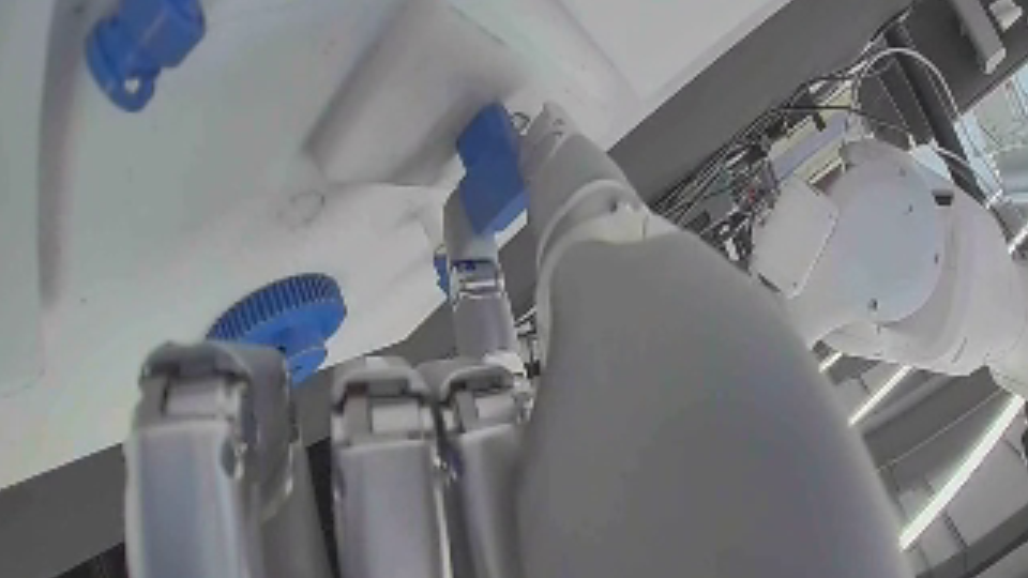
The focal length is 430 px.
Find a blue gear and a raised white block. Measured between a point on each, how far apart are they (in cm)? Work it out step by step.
Blue gear: pixel (284, 322), depth ≈ 13.9 cm
Raised white block: pixel (422, 88), depth ≈ 9.8 cm
Gap in the image plane ≈ 8.5 cm
Depth gap = 13.9 - 9.8 = 4.1 cm
Distance = √(gap in the image plane² + depth gap²) = √(8.5² + 4.1²) = 9.4 cm
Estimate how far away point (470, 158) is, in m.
0.126
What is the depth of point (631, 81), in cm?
16.0
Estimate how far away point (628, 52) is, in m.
0.140
